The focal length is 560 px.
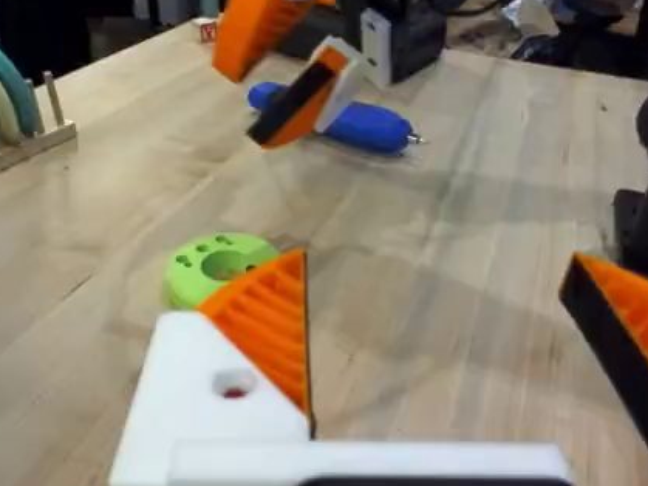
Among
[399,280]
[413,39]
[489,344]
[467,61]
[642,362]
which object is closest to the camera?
[642,362]

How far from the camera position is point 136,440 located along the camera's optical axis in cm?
11.9

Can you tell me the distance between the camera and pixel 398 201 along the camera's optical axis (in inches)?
21.30

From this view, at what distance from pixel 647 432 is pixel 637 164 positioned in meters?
0.558

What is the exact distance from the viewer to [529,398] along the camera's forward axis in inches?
14.16

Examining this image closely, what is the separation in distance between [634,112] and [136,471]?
819mm

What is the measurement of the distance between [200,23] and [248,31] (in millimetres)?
673

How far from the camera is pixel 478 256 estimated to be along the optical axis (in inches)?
18.85

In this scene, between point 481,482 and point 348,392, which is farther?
point 348,392

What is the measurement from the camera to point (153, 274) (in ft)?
1.422

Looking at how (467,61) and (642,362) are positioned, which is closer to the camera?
(642,362)

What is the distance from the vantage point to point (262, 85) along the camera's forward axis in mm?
673

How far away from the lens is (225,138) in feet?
2.076

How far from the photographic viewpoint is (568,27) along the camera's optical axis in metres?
1.665

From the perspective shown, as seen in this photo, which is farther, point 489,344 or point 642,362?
point 489,344

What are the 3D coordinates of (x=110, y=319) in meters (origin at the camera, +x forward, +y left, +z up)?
(0.392, 0.150, -0.054)

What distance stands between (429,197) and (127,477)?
465 millimetres

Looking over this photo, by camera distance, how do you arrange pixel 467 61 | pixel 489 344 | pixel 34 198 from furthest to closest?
pixel 467 61 > pixel 34 198 > pixel 489 344

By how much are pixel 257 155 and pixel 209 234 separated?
151mm

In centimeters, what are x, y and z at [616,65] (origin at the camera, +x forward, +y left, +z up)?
(164.8, -84.1, 51.0)

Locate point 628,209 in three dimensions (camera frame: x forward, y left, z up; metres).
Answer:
(0.531, -0.282, 0.031)

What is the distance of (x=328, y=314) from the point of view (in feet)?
1.345

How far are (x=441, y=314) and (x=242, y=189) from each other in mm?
233
